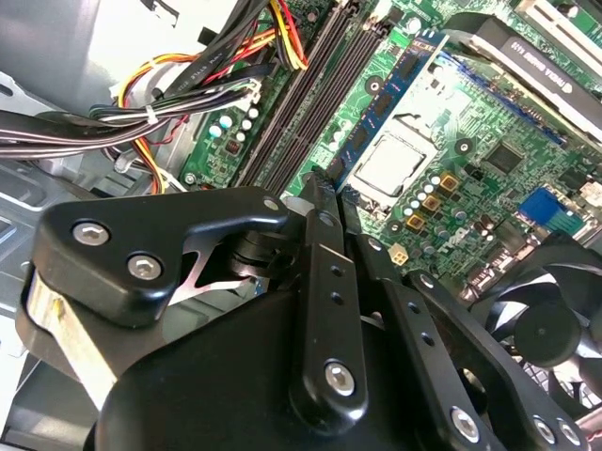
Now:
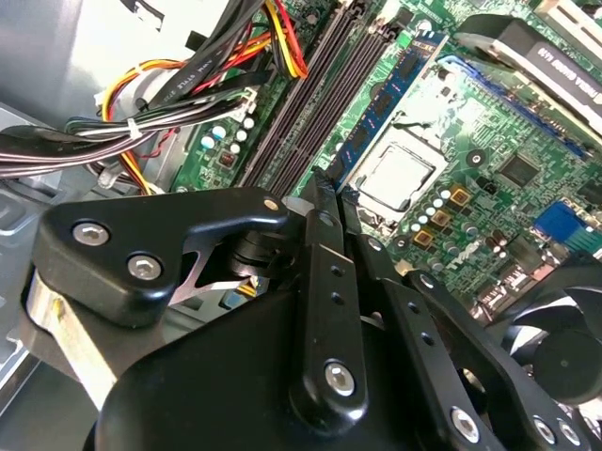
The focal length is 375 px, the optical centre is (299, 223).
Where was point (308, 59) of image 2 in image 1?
[308, 53]
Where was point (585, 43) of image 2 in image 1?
[561, 39]
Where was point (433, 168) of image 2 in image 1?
[423, 156]
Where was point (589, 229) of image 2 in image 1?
[569, 213]
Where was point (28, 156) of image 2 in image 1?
[59, 138]
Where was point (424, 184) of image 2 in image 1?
[416, 171]
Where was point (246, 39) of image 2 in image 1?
[252, 35]
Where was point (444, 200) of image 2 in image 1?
[434, 186]
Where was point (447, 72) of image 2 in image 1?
[435, 66]
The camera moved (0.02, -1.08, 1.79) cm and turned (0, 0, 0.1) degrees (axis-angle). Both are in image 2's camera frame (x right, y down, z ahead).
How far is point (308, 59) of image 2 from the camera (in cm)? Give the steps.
Match in image 1: (308, 53)
Lens distortion: small
With the camera's turn undone = (308, 53) rotated by (0, 0, -0.1) degrees = (308, 53)
Shift in y = 53 - 59 = -6 px, too small to triangulate
Depth: about 19.4 cm
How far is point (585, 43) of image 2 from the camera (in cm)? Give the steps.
Match in image 1: (561, 39)
Lens distortion: small
With the camera's turn undone = (561, 39) rotated by (0, 0, -0.1) degrees = (561, 39)
Shift in x = 561 - 585 = -24 px
Pixels from centre = 561 - 299 = 262 px
Depth = (focal length * move right - pixels from centre * move ahead) / shift = (375 * 0.02 - 262 * 1.79) / (-24) = (7.5 - 468.98) / (-24) = -461.48 / (-24) = 19.2 cm
